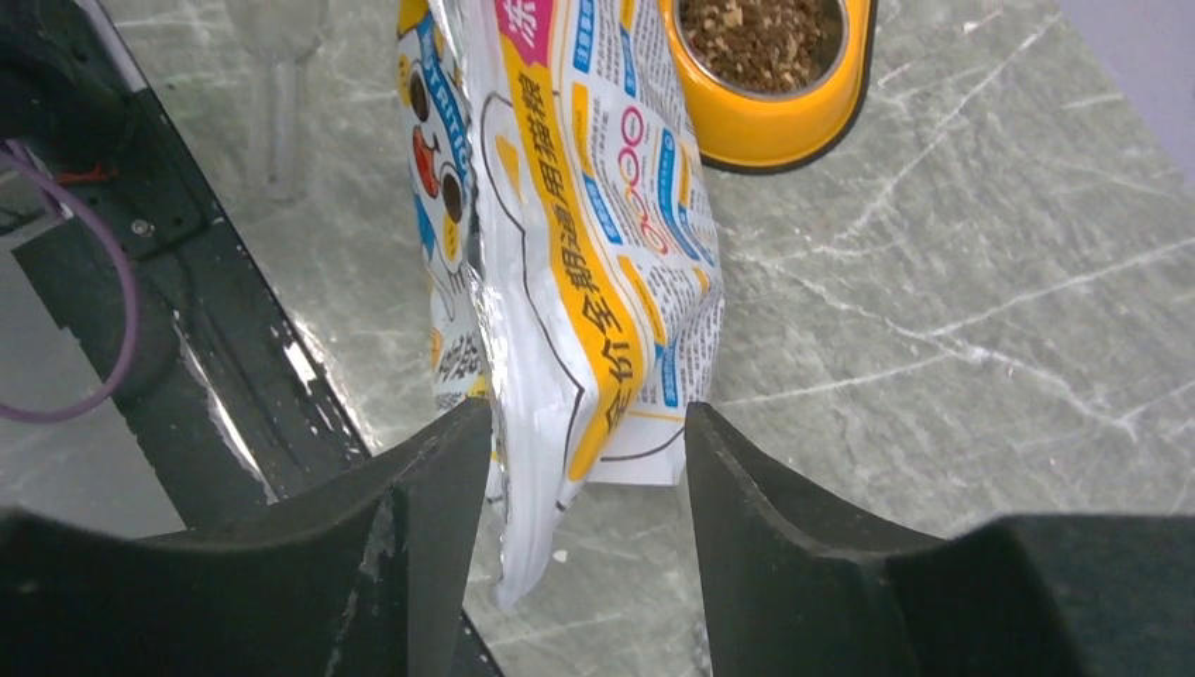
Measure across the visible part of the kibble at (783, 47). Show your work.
Physical span: about 11.9 cm
Endpoints: (691, 47), (837, 47)
Span in the image = 837 - 691 = 146 px
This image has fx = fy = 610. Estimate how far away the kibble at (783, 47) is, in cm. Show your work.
Distance from the camera = focal length * physical span / span in the image = 610 * 11.9 / 146 = 49.7 cm
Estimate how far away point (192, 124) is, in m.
0.45
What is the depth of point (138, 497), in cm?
39.7
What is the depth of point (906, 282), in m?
0.49
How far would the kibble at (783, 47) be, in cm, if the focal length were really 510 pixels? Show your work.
Distance from the camera = focal length * physical span / span in the image = 510 * 11.9 / 146 = 41.6 cm
